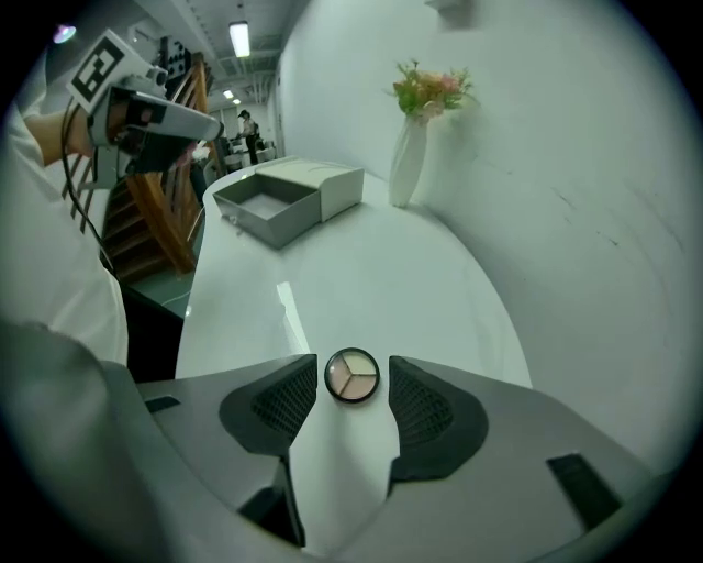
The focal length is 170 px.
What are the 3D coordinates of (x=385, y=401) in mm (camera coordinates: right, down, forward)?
(31, 122, 140)

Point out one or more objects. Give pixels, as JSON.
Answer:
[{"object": "round makeup compact", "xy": [352, 375]}]

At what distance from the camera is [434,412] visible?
0.195ft

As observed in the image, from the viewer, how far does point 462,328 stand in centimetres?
19.7

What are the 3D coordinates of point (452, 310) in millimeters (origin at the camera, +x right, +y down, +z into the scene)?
(139, 47, 214)

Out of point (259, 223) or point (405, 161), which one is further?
point (405, 161)

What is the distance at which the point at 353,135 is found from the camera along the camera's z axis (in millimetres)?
605

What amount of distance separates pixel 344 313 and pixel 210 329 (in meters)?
0.174

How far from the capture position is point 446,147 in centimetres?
29.5

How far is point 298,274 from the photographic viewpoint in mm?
234

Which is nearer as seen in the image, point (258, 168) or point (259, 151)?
point (258, 168)

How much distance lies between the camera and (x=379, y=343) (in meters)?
0.179

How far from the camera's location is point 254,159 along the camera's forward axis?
10.028ft

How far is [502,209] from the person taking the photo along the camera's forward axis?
9.54 inches

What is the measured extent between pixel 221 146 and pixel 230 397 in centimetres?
421.3

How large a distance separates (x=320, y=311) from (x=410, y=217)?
0.309 m

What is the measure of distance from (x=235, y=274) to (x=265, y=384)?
222 mm
